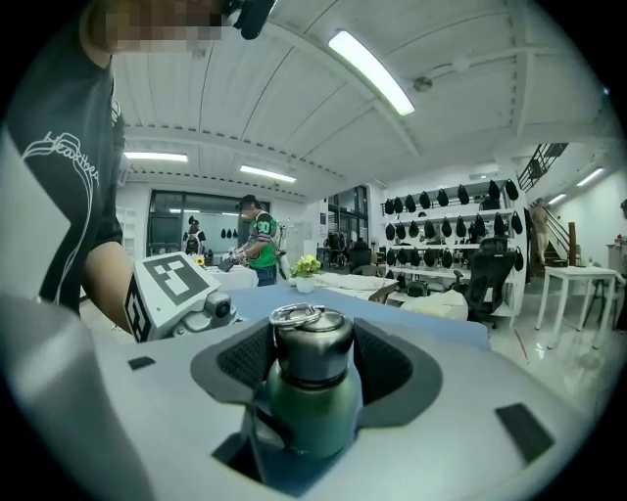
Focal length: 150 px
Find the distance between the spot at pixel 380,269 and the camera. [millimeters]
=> 2634 mm from the camera.
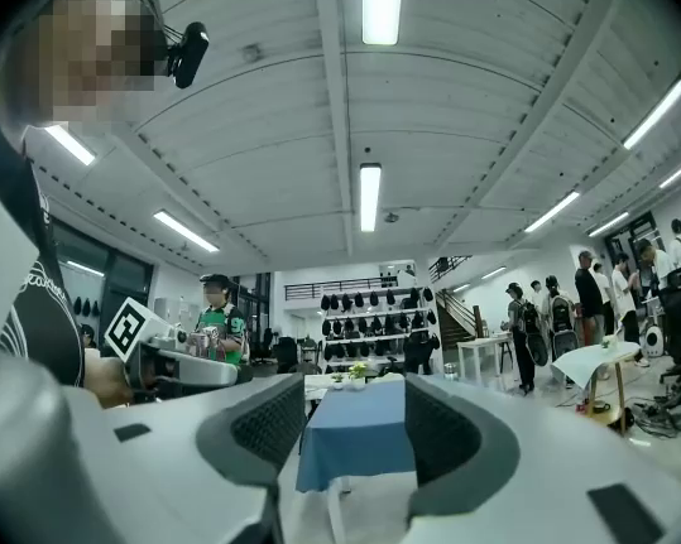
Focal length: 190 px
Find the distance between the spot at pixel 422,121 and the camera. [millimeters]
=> 1475 mm from the camera.
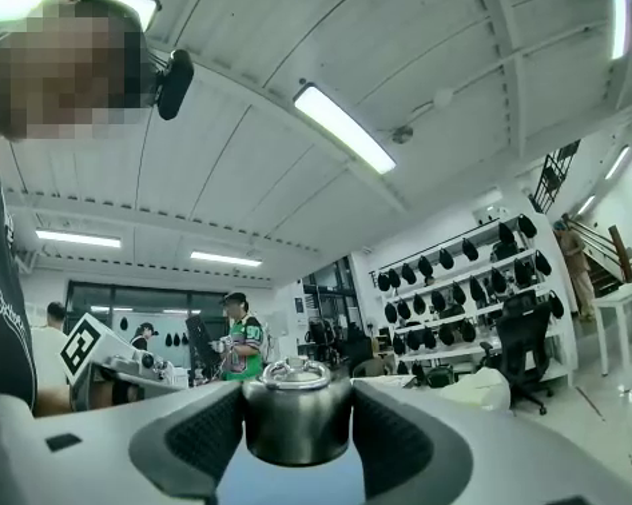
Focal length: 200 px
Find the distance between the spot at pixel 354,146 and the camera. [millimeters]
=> 1678 mm from the camera.
